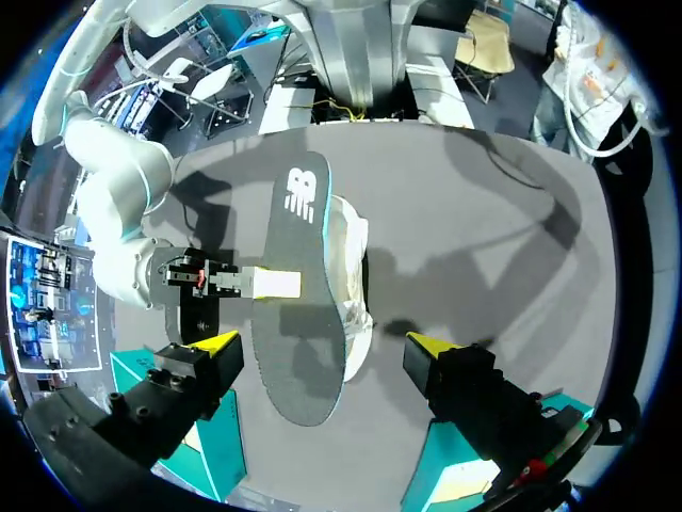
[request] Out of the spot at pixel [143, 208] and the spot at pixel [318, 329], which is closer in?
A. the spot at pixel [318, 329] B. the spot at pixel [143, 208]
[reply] A
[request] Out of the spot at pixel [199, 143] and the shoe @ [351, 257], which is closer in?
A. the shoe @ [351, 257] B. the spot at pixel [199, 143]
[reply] A
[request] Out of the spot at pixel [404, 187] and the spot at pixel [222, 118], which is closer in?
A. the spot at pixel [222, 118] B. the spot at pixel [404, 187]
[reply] B
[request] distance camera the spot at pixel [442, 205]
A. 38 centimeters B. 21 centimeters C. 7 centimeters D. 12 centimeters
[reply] A
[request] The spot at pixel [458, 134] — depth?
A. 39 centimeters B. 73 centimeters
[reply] A
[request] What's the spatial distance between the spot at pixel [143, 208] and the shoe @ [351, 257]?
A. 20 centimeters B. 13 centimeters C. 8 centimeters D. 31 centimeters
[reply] D
